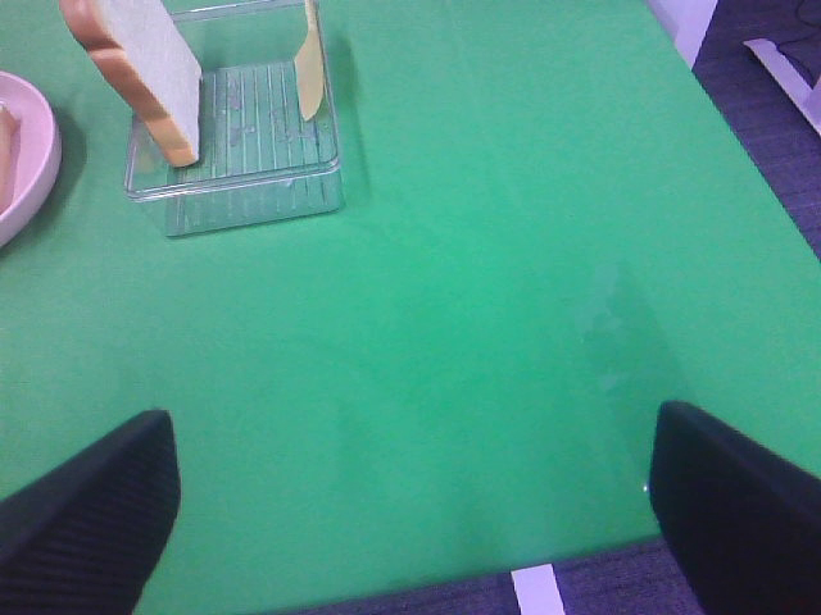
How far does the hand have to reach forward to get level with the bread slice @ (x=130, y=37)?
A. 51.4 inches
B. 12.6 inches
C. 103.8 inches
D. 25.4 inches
B

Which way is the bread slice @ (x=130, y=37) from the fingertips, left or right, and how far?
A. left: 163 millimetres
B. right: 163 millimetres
A

